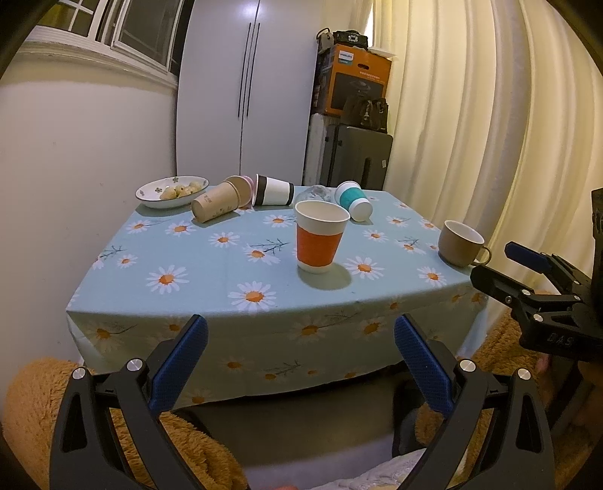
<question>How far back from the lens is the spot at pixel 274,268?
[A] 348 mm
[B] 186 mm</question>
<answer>[A] 348 mm</answer>
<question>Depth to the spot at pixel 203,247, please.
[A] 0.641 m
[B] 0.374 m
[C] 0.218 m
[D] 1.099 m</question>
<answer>[B] 0.374 m</answer>
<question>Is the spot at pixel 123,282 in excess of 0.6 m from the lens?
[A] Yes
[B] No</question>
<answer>[B] No</answer>
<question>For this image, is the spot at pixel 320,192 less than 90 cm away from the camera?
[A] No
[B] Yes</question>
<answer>[B] Yes</answer>
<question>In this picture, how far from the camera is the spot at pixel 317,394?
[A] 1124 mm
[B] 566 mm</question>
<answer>[B] 566 mm</answer>
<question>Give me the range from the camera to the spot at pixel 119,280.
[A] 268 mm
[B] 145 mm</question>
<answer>[A] 268 mm</answer>
